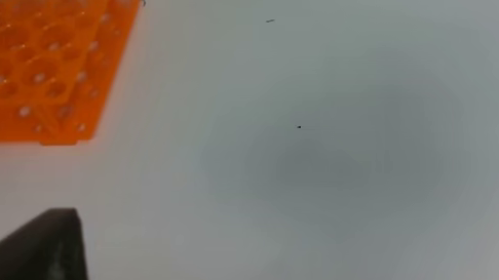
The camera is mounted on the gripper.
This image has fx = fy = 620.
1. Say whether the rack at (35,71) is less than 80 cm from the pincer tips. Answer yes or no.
yes
